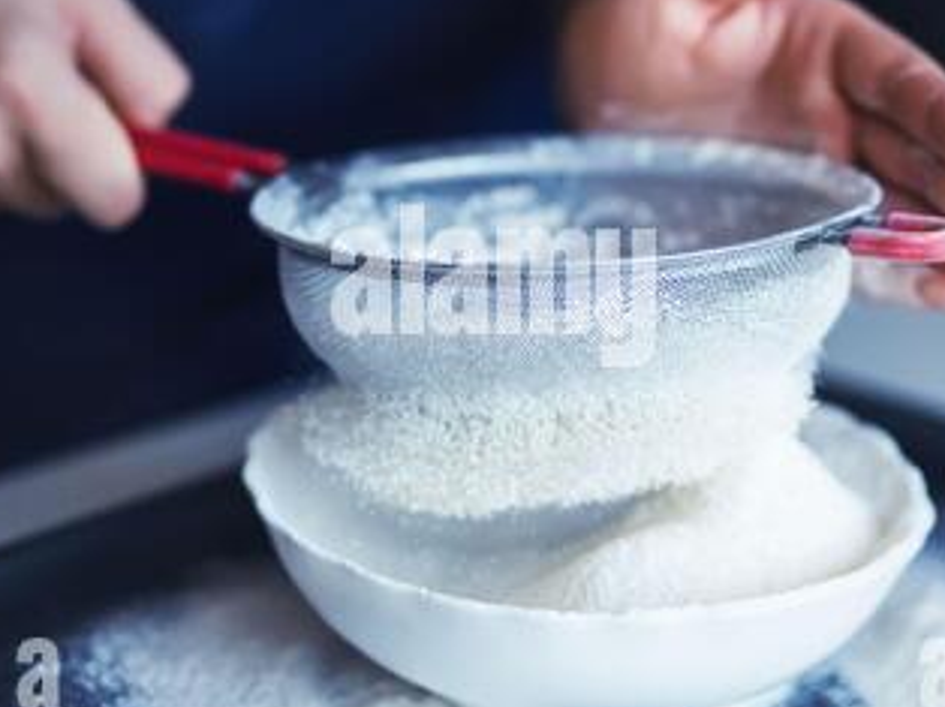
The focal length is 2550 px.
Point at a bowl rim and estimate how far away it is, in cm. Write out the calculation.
Position in the image: (796, 597)
Edges: (278, 537), (934, 524)
Apparent span = sqrt((934 - 278)^2 + (537 - 524)^2) = 656 px
Real span ≈ 18.4 cm
Distance = focal length * real span / apparent span = 2550 * 18.4 / 656 = 71.5 cm
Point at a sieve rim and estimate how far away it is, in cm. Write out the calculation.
Position in the image: (570, 163)
Edges: (251, 206), (877, 188)
Apparent span = sqrt((877 - 251)^2 + (206 - 188)^2) = 626 px
Real span ≈ 20.3 cm
Distance = focal length * real span / apparent span = 2550 * 20.3 / 626 = 82.7 cm
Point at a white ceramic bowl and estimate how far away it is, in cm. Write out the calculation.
Position in the image: (576, 648)
Edges: (305, 594), (877, 606)
Apparent span = sqrt((877 - 305)^2 + (606 - 594)^2) = 572 px
Real span ≈ 15.5 cm
Distance = focal length * real span / apparent span = 2550 * 15.5 / 572 = 69.1 cm
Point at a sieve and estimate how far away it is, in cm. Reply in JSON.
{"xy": [567, 311], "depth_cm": 68.7}
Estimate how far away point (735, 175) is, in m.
0.797
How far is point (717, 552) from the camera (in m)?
0.698
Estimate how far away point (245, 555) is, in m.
0.824
